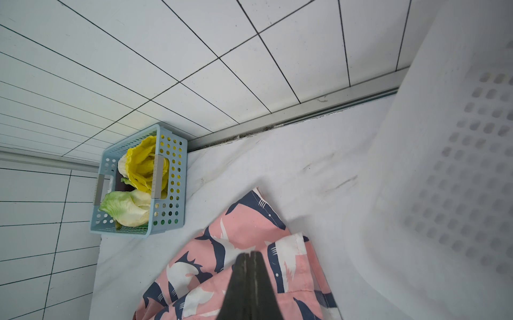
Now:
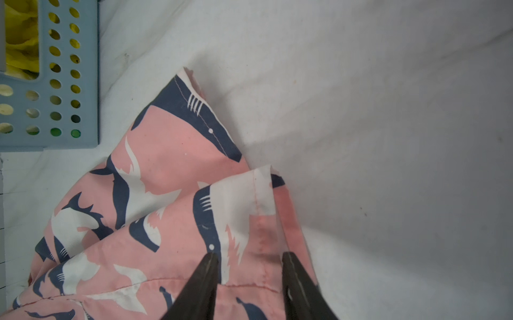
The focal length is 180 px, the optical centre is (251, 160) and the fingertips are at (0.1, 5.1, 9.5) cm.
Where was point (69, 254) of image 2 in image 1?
[177, 293]
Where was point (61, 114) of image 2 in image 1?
[172, 212]
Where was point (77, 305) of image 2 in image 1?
out of view
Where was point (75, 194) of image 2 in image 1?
[185, 252]
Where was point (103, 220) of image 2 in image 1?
[202, 268]
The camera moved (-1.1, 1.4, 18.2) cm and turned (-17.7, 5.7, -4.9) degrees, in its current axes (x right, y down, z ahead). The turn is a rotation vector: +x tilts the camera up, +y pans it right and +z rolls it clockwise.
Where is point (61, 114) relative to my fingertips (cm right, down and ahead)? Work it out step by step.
Same point in image 1: (172, 212)
Lens distortion: small
Without the rotation = (172, 212) rotated by (17.7, -5.7, 4.9) degrees = (151, 148)
Disparity in x = 151 - 61 = 90 px
Pixels from centre = 151 - 251 = -100 px
Depth = (focal length × move right - pixels from centre × move ahead) / disparity = (180 × (-1.1) - (-100) × 18.2) / 90 = (-198 - (-1820)) / 90 = 1622 / 90 = 18.0 cm
Right of the camera ≈ -19.1 cm
Down from the camera ≈ -4.3 cm
From the fingertips = (right, down, depth) - fingertips = (-19.1, -4.3, 18.0) - (0.1, 5.1, 9.5) = (-19.2, -9.4, 8.5) cm
Between the fingers? no
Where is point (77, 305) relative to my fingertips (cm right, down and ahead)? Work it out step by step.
Same point in image 1: out of view, so can't triangulate
Depth by eye ≈ 20.0 cm
Right of the camera ≈ -19.4 cm
Down from the camera ≈ 15.2 cm
From the fingertips = (right, down, depth) - fingertips = (-19.4, 15.2, 20.0) - (0.1, 5.1, 9.5) = (-19.5, 10.1, 10.5) cm
Between the fingers? no
